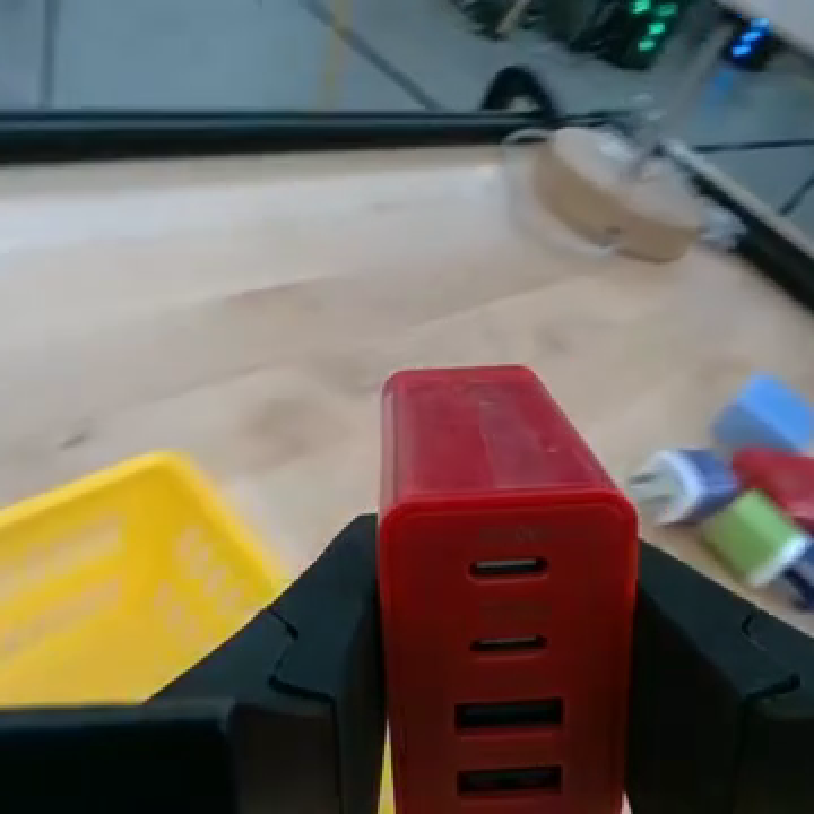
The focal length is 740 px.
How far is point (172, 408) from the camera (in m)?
0.28
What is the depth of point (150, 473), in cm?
19.4
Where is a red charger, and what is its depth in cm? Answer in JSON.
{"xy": [509, 521], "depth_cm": 7.4}
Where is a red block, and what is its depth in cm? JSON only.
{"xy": [792, 475], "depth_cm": 36.9}
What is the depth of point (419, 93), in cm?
310.3
